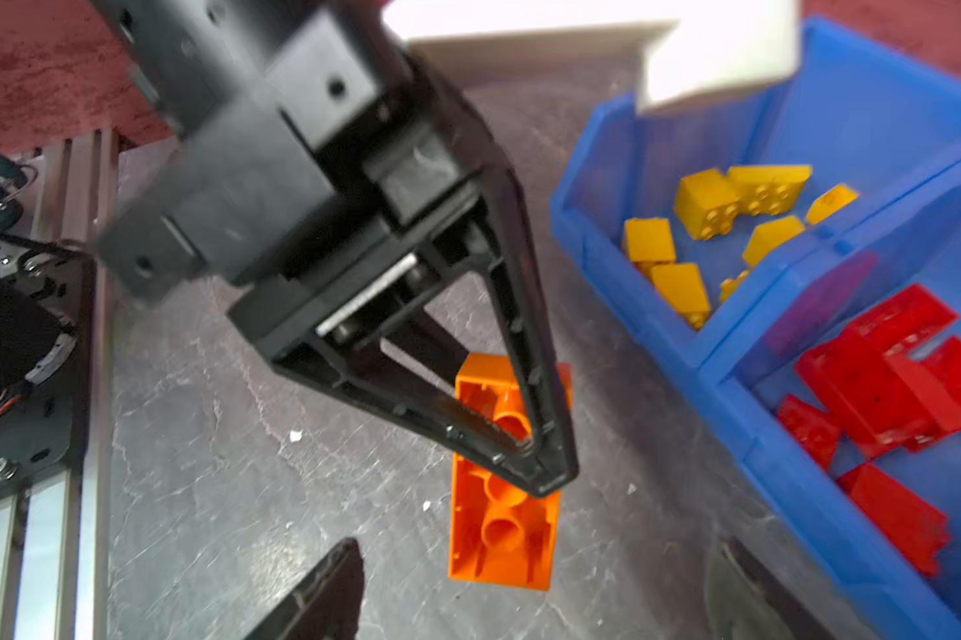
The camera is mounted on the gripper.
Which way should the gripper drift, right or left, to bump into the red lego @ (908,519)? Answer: right
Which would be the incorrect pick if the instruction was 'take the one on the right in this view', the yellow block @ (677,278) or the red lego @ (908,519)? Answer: the yellow block
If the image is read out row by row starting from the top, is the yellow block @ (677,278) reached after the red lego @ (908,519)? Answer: no
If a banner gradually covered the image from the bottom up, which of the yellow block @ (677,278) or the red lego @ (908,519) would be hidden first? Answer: the red lego
